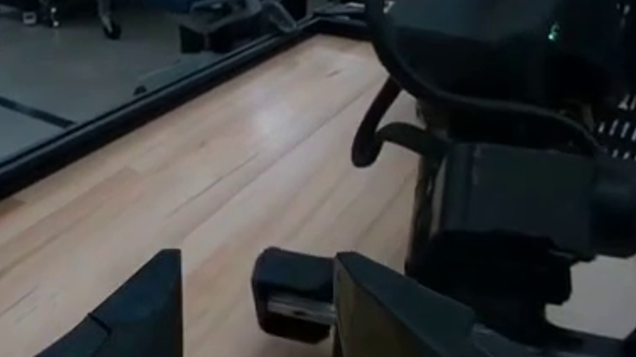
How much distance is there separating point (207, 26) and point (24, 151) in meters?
2.06

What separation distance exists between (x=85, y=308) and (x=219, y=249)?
0.285 ft

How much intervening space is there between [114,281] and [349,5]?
602 millimetres

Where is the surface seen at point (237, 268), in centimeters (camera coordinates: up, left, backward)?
(-5.2, 4.7, -31.7)

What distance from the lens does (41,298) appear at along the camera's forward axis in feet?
0.91

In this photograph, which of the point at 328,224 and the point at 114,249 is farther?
the point at 328,224

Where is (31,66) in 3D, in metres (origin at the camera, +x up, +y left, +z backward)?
(0.620, 1.576, -2.823)

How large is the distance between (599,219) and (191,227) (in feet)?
0.75

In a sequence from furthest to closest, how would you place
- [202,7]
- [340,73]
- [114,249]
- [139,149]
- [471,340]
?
1. [202,7]
2. [340,73]
3. [139,149]
4. [114,249]
5. [471,340]

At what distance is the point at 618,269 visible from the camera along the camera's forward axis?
0.35m

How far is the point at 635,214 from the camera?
7.98 inches

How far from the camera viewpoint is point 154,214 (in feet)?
1.17

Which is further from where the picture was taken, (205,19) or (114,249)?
(205,19)

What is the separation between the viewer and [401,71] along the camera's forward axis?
223mm

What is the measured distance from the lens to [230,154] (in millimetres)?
435

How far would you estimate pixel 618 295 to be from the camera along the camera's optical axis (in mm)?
327

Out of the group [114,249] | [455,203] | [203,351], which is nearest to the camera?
[455,203]

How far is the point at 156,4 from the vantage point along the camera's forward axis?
2288mm

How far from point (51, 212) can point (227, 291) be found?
14.3 centimetres

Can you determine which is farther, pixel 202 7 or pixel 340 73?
pixel 202 7

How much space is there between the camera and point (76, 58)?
9.748 ft

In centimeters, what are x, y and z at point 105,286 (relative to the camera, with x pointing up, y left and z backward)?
(-6.0, 11.8, -29.1)

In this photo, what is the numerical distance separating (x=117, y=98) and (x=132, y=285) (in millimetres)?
2649
